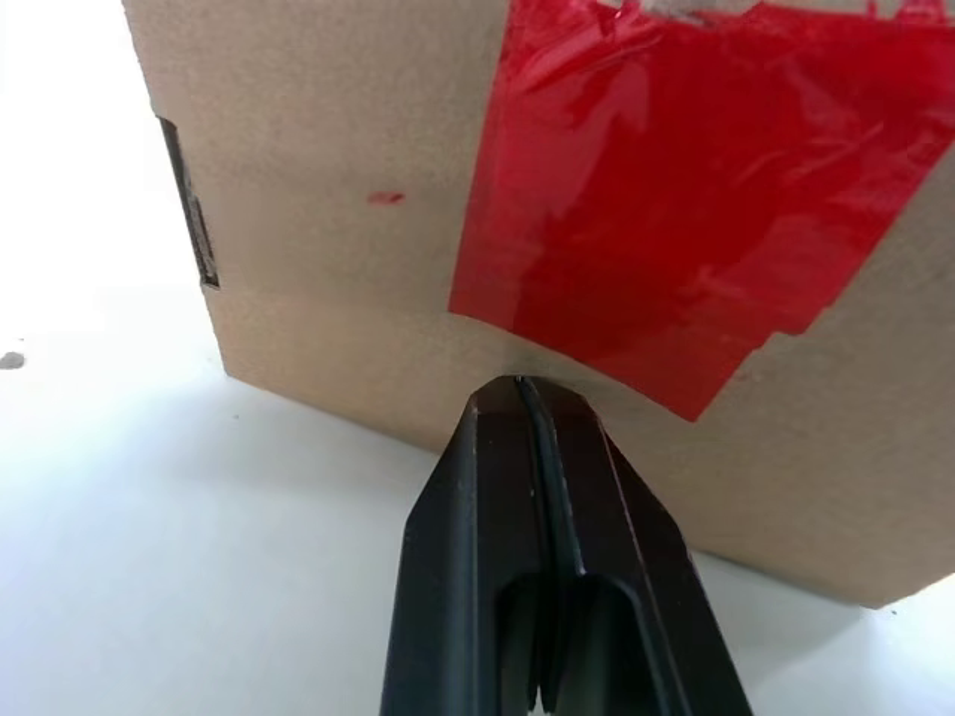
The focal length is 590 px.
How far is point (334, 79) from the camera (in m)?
0.071
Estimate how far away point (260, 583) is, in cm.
10.4
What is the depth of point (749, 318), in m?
0.072
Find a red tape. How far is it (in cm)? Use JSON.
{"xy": [703, 194], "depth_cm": 6.7}
